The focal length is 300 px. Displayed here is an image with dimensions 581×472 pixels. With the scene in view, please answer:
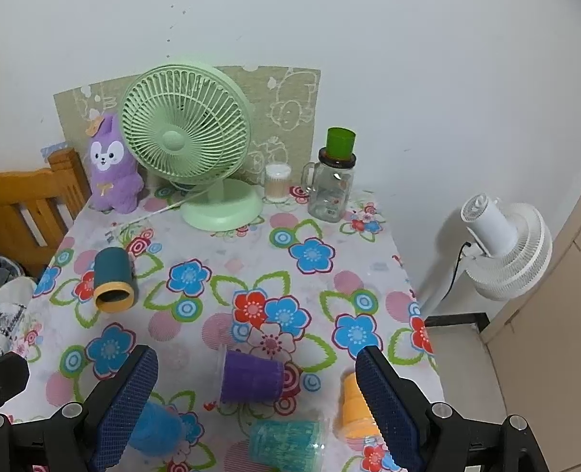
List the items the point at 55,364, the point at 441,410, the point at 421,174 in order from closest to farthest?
the point at 441,410, the point at 55,364, the point at 421,174

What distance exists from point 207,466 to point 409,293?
42.2 centimetres

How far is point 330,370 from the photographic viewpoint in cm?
37.3

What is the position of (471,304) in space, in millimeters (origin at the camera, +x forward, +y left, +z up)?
(1216, -894, -301)

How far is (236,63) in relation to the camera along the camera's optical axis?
1.681 ft

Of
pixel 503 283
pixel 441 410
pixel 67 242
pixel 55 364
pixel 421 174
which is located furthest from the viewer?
pixel 421 174

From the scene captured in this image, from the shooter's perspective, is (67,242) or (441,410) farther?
(67,242)

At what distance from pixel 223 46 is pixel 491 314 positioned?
160.8 centimetres

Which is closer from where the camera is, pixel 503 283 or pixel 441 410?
pixel 441 410

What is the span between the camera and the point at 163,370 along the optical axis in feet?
1.129

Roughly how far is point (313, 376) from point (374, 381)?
0.302 meters

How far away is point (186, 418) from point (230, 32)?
64.8cm

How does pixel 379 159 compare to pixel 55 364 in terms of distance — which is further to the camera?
pixel 379 159

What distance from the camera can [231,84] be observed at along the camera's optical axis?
0.362 metres

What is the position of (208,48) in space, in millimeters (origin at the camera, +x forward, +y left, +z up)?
(482, 146, 376)

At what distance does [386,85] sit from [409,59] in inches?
3.29

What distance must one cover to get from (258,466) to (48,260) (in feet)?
3.063

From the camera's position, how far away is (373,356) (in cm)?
10.2

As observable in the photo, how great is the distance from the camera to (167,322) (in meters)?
0.402

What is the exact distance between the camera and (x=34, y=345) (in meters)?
0.324

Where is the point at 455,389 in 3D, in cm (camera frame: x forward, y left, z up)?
(105.6, -77.5, -65.5)

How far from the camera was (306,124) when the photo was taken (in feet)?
2.024

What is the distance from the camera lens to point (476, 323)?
51.46 inches
